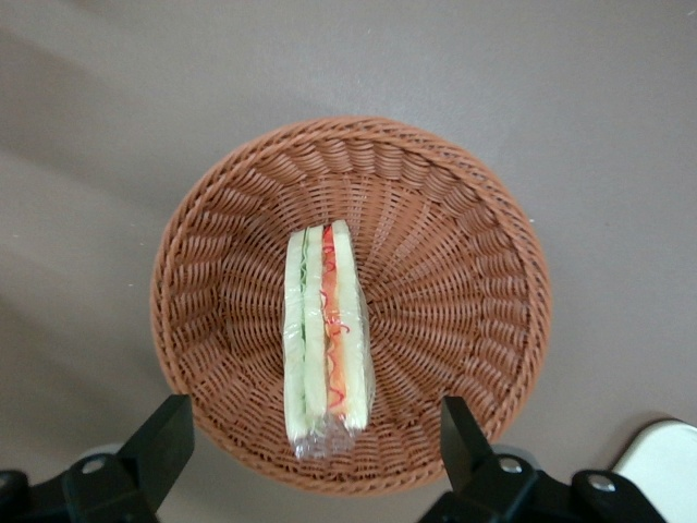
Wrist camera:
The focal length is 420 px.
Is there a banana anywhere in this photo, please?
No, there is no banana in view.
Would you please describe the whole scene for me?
A round reddish-brown wicker basket sits on a plain grey surface, with a sandwich-like item in clear wrapping inside it. The item shows pale layers with green and orange-red fillings. Two black gripper fingers reach in from the bottom edge, and part of a white object is visible at the lower right.
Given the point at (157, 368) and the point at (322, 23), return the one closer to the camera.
The point at (322, 23).
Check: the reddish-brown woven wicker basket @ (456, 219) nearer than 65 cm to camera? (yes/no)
Yes.
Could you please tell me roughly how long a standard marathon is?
About 42.2 kilometres.
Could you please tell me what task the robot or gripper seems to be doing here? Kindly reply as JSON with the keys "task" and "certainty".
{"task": "picking up the wrapped item or placing it in the round container", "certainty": "moderate"}
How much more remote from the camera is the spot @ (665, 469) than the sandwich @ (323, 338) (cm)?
11.8 cm.
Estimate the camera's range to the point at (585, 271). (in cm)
35.2 cm.
